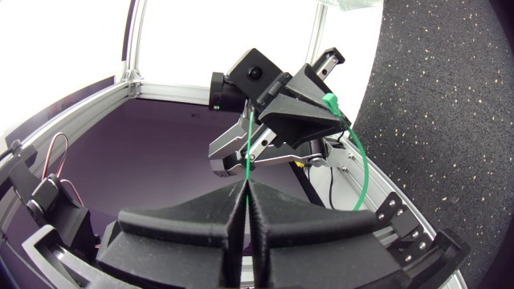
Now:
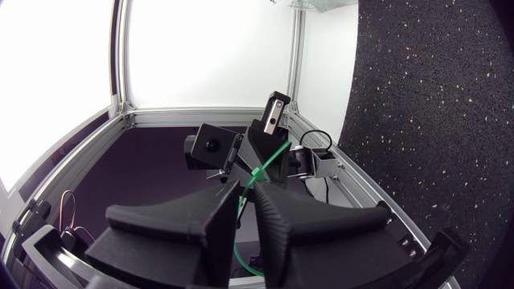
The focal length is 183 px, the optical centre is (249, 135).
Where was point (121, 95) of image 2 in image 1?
[130, 62]
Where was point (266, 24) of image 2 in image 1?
[287, 14]
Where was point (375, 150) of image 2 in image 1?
[388, 143]
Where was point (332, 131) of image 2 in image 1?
hidden
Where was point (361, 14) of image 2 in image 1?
[385, 16]
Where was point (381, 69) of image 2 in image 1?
[399, 67]
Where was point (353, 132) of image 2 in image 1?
[367, 124]
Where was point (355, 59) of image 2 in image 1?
[375, 56]
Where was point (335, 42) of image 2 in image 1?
[355, 40]
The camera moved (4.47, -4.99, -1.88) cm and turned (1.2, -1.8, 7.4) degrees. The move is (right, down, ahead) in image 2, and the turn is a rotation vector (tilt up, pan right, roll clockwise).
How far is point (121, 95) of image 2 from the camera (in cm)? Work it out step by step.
In image 1: (130, 62)
Lens distortion: too large to triangulate
Depth by eye ≈ 63.2 cm
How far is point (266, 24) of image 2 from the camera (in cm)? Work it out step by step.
In image 1: (287, 14)
Lens distortion: too large to triangulate
Depth by eye ≈ 65.8 cm
